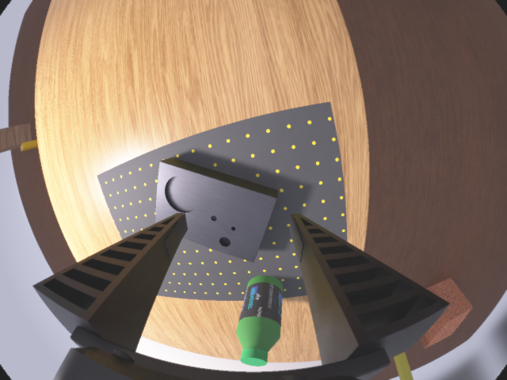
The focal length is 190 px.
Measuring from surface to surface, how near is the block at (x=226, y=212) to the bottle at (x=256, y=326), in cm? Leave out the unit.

4.7

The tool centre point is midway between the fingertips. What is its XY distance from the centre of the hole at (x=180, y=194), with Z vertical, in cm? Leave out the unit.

8.8

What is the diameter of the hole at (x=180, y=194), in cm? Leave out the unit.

4.5

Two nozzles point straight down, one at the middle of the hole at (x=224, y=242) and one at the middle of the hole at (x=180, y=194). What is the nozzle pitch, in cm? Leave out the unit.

7.6

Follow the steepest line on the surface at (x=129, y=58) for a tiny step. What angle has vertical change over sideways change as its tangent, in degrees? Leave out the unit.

0

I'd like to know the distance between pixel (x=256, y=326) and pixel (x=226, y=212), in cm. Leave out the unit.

13.7

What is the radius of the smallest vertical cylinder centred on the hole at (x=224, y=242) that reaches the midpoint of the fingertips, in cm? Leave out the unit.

8.2

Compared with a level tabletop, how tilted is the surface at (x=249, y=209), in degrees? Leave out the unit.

0

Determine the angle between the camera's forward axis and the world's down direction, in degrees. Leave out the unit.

20

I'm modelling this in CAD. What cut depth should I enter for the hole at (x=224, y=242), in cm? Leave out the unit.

0.8

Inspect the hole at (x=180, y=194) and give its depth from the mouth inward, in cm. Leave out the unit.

0.5

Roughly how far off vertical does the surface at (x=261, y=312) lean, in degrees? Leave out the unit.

0

